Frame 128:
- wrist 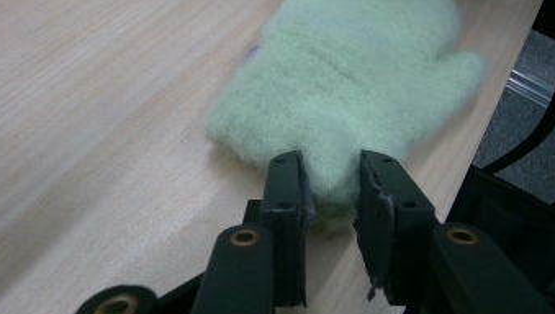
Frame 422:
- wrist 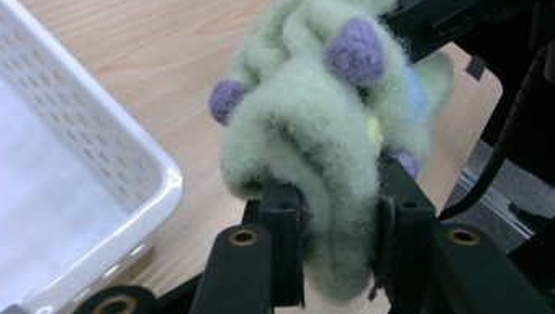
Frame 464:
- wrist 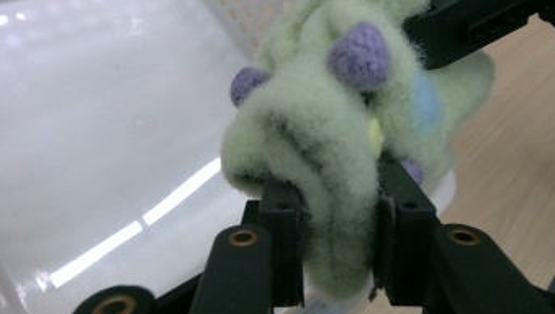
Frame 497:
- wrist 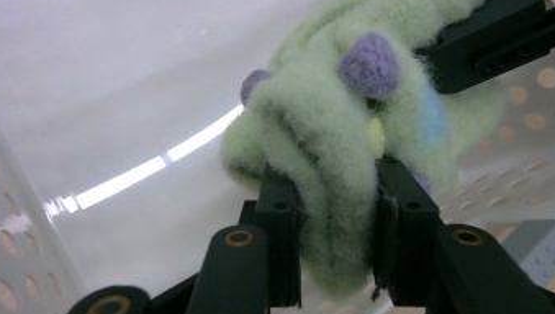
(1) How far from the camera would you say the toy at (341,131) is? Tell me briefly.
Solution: Its depth is about 79 millimetres.
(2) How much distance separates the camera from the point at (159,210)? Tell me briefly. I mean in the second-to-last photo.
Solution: It's 217 millimetres away.
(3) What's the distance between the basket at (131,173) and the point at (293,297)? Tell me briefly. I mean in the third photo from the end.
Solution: Around 118 millimetres.
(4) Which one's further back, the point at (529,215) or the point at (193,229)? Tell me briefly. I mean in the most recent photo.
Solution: The point at (193,229) is deeper.
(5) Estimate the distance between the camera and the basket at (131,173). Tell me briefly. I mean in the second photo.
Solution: The depth is 169 millimetres.
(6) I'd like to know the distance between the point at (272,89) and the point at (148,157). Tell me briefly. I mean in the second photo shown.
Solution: Looks like 78 millimetres.
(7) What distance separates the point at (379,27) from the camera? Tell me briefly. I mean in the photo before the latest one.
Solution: 101 millimetres from the camera.
